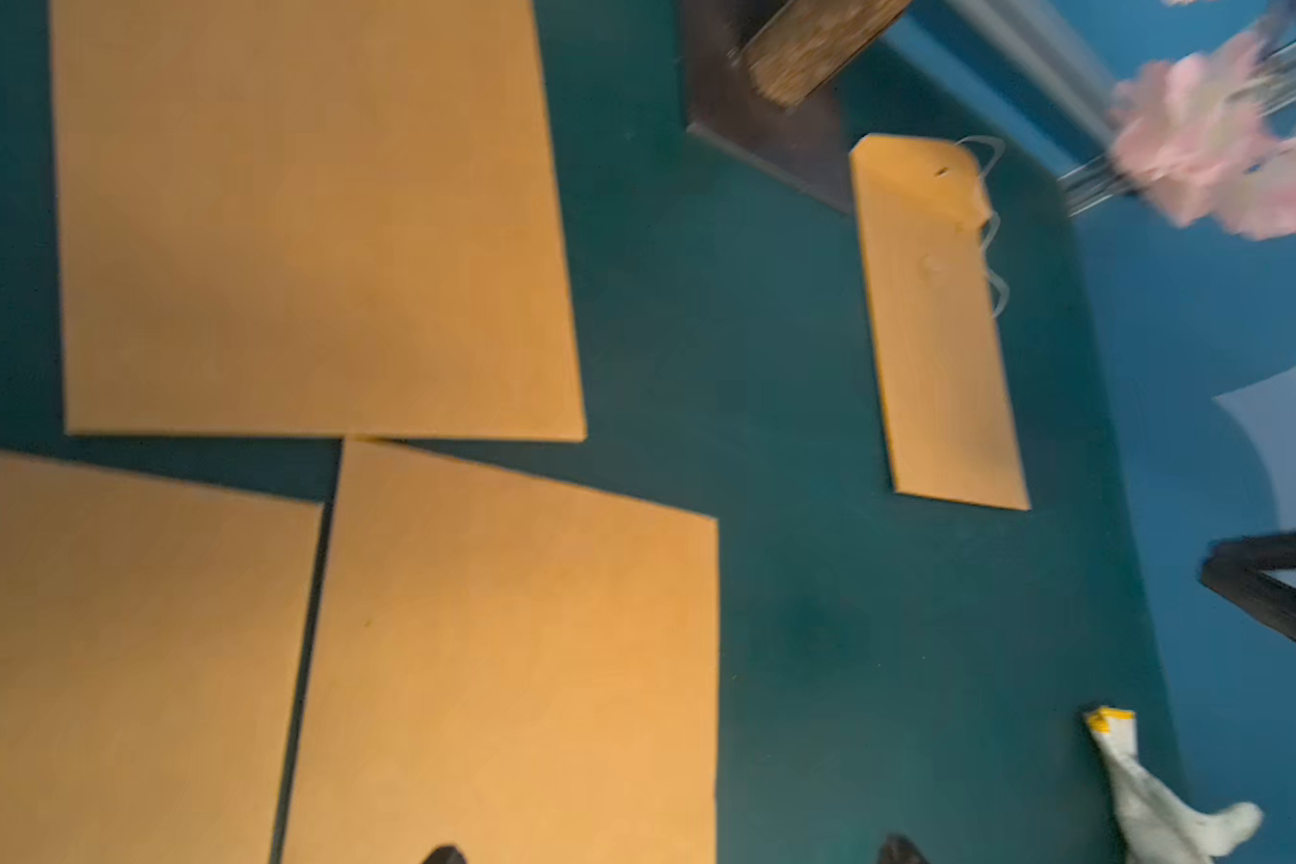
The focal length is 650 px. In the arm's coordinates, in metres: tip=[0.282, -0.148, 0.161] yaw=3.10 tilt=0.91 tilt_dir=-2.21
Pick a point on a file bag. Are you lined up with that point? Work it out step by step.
File bag: at (937, 356)
Spot straight below the gripper: (404, 744)
Gap right in the image ≈ 0.352 m
Gap up in the image ≈ 0.223 m
Image right, in the arm's axes = (cos(yaw), sin(yaw)) = (cos(3.10), sin(3.10)) = (-0.999, 0.042)
Image up, in the arm's axes = (-sin(yaw), cos(yaw)) = (-0.042, -0.999)
Move = gap right · image right + gap up · image up = 0.352 · (-0.999, 0.042) + 0.223 · (-0.042, -0.999) = (-0.361, -0.208) m
New position = tip + move = (0.282, -0.148) + (-0.361, -0.208) = (-0.079, -0.356) m
Distance to move = √((-0.361)² + (-0.208)²) = 0.417 m
Lined up (within 0.02 m)? 0.417 ≥ 0.02, so no
